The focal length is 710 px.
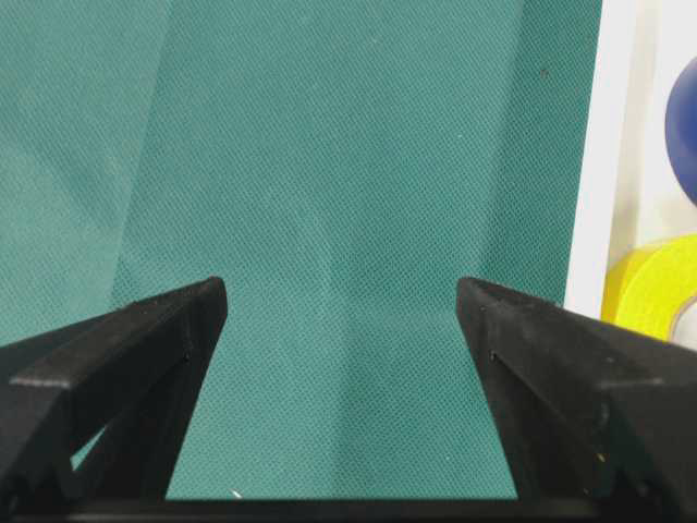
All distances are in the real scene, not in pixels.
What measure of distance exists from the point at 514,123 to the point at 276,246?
0.307 ft

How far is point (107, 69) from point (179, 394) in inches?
5.37

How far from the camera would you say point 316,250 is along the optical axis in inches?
9.12

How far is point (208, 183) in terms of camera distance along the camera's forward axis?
8.95 inches

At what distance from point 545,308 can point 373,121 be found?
131mm

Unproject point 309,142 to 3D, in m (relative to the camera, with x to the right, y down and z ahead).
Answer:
(-0.011, -0.043, 0.234)

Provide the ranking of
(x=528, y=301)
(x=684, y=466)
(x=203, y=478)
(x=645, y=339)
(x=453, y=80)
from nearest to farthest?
1. (x=684, y=466)
2. (x=645, y=339)
3. (x=528, y=301)
4. (x=203, y=478)
5. (x=453, y=80)

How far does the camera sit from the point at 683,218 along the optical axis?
25.1 centimetres

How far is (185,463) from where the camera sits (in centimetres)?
22.0

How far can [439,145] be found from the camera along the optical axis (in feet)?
0.790

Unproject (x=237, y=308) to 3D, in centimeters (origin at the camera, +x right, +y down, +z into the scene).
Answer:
(-3.4, 1.2, 22.6)

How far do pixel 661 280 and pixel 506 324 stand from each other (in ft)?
0.418

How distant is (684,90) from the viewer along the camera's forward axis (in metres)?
0.245

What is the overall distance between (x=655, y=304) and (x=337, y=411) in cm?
10.7

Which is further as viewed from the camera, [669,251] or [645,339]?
[669,251]

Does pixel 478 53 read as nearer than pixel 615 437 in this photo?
No

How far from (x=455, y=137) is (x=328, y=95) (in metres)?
0.046

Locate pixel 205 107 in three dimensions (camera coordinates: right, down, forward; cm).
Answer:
(-4.5, -5.3, 22.9)

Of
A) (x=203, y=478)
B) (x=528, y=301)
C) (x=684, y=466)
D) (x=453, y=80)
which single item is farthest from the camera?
(x=453, y=80)

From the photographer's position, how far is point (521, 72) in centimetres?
24.8

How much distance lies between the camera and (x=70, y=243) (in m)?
0.219

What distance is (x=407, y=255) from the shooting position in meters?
0.236

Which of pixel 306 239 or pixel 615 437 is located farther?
pixel 306 239
